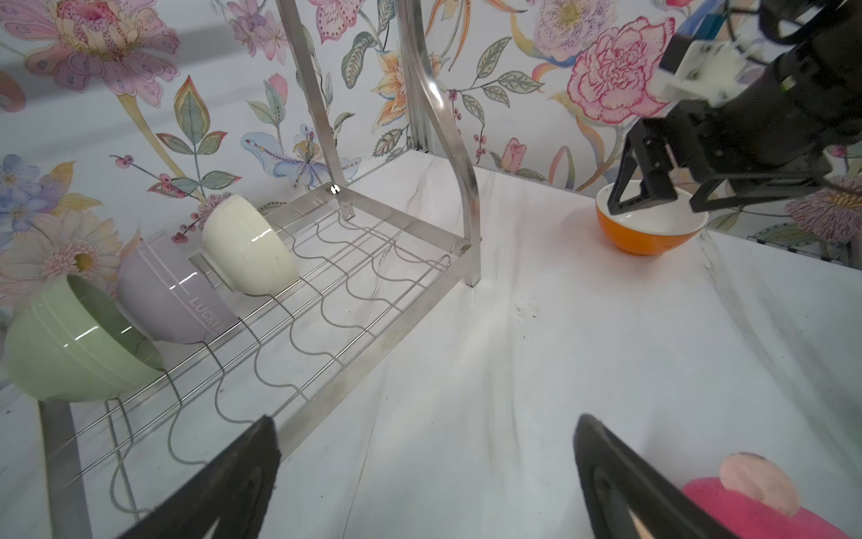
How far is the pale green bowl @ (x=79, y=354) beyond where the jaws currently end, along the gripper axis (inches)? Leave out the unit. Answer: 4.7
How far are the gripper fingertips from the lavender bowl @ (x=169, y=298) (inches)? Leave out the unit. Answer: 11.3
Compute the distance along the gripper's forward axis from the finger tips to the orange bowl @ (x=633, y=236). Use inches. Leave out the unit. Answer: 10.6
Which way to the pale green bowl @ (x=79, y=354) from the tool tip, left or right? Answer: left
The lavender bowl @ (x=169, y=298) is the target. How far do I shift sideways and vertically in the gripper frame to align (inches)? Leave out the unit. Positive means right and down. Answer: -8.9, 2.3
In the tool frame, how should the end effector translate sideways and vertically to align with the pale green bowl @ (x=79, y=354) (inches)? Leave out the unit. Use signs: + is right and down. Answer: -10.5, 3.0
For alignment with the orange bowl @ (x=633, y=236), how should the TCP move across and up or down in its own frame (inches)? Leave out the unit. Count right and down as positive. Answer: 9.9, 1.9
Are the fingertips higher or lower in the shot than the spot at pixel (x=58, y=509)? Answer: higher
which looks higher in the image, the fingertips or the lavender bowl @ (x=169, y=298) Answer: the lavender bowl @ (x=169, y=298)
